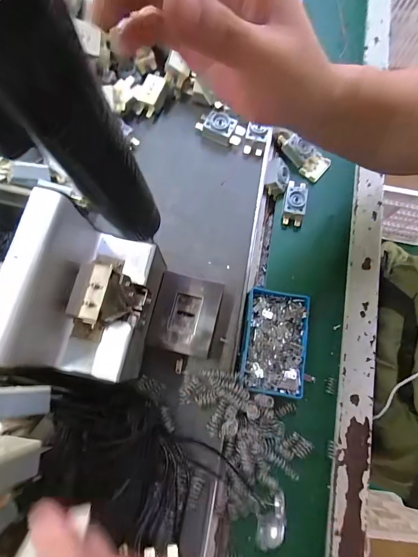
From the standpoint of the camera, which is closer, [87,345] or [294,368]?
[87,345]

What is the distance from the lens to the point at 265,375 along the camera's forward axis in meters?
0.339

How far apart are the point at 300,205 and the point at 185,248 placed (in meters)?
0.158

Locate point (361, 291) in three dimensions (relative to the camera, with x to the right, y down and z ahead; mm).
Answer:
(187, 17, 383)

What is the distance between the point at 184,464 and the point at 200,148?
0.363m

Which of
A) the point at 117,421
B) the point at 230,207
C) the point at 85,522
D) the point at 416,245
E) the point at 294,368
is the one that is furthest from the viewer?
the point at 416,245

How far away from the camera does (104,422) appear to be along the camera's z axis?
0.285 metres

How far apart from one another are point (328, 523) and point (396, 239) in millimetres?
1116

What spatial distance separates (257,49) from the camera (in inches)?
5.98

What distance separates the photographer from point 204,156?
15.63 inches

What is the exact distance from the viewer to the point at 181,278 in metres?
0.330

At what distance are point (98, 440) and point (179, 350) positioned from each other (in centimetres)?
11.0

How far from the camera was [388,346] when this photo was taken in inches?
14.65

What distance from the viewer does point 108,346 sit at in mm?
258

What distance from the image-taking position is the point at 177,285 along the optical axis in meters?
0.329

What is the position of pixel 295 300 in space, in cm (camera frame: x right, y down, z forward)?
(10.1, 2.7, 36.3)

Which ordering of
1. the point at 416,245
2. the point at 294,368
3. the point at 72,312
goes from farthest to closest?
the point at 416,245
the point at 294,368
the point at 72,312

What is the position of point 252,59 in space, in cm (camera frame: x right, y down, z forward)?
(2.1, -10.6, 15.5)

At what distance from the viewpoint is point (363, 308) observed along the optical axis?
37.8cm

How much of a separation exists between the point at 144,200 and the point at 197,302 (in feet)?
0.517

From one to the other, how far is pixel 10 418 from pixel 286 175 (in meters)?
0.386

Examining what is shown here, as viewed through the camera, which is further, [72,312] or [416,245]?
[416,245]

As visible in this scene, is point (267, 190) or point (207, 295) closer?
point (207, 295)
